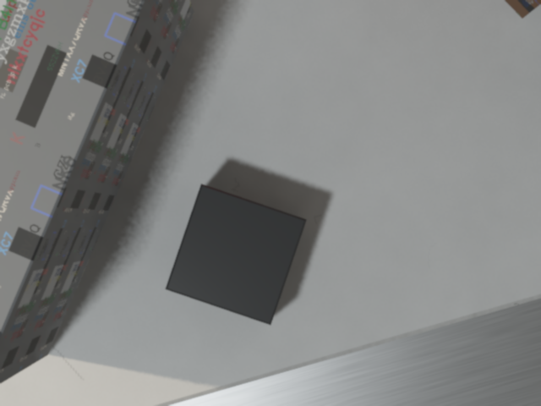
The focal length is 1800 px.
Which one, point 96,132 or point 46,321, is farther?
point 46,321

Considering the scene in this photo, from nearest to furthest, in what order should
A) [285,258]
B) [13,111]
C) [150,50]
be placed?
[13,111] → [150,50] → [285,258]

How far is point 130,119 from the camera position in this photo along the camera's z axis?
0.691 m

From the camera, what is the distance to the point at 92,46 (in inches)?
22.61

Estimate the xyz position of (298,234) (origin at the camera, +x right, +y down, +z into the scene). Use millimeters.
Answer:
(11, 13, 723)

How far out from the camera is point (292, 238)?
2.372 feet

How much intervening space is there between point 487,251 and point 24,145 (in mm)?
262

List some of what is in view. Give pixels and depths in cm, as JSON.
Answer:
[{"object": "cube", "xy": [236, 254], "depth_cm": 72.3}]

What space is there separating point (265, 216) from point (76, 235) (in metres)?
0.087

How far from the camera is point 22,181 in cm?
57.4

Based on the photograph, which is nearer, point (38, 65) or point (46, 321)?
point (38, 65)

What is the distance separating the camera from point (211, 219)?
2.372 feet

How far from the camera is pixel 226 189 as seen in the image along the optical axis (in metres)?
0.768

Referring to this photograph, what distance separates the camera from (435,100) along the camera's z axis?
768 mm

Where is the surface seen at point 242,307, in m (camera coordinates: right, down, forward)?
(-0.011, 0.042, 0.723)

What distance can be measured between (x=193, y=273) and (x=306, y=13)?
12.8 cm

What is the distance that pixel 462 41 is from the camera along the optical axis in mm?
769

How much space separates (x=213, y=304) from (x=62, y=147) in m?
0.165
